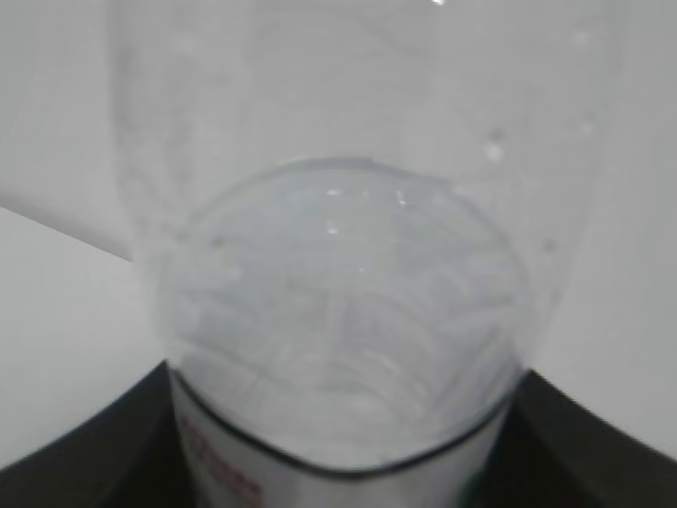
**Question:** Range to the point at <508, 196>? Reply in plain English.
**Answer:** 343 mm from the camera.

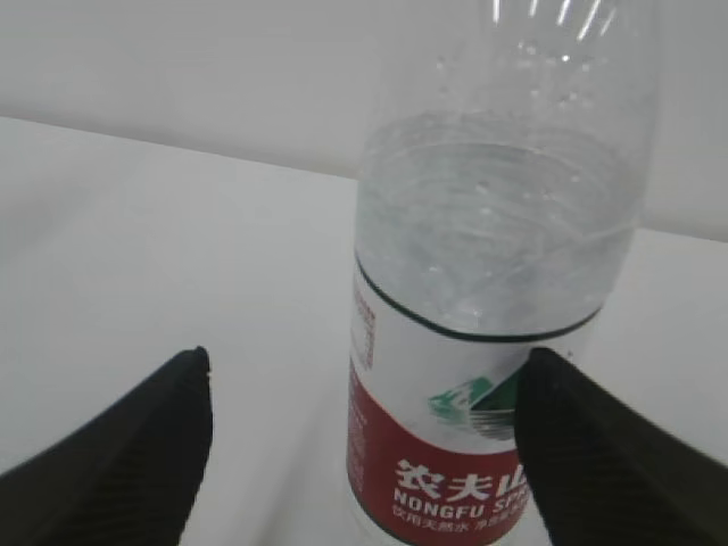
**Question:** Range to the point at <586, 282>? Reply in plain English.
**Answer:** 332 mm from the camera.

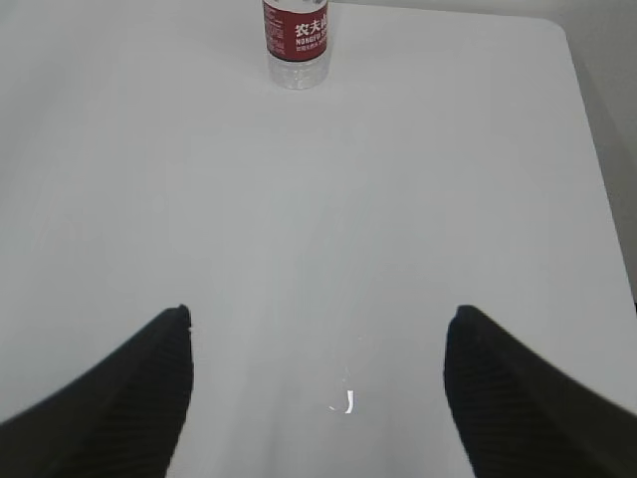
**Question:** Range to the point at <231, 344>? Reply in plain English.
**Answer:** 348 mm from the camera.

